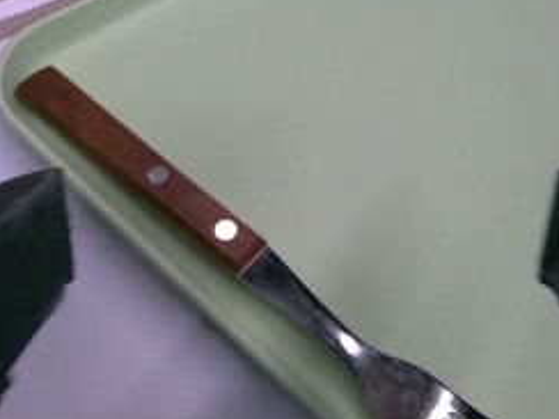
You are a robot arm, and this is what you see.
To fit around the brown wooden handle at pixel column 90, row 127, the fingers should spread 1.4 cm.
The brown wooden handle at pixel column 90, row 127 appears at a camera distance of 16.2 cm.
